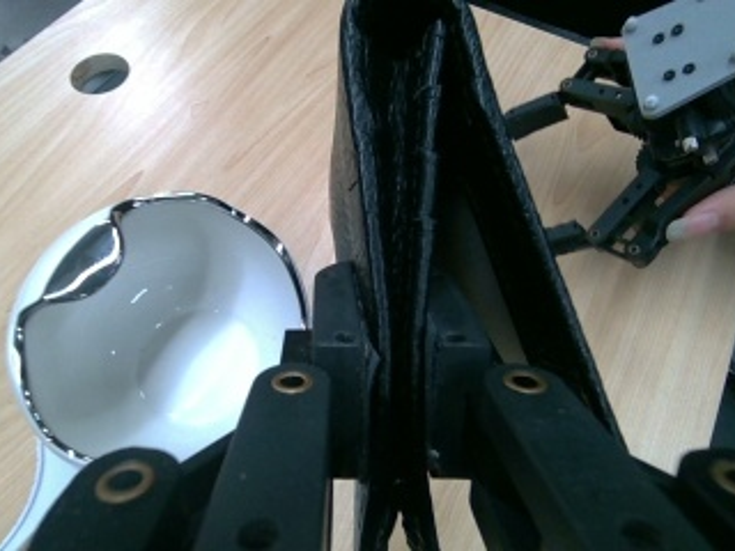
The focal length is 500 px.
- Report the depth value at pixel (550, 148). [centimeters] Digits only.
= 39.6
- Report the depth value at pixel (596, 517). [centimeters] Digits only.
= 5.1
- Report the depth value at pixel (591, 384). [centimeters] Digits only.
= 9.1
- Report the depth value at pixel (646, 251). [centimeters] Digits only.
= 27.7
